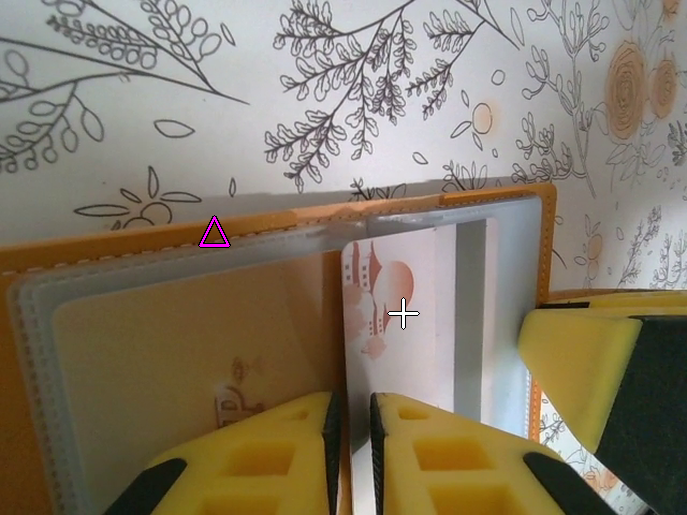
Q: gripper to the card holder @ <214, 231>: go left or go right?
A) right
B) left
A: B) left
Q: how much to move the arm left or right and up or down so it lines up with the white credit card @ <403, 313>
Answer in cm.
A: right: 1.1 cm, then up: 1.9 cm
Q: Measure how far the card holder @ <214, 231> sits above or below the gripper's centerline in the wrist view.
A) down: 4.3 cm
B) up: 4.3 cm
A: B) up: 4.3 cm
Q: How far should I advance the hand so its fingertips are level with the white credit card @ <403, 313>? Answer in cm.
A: 1.1 cm
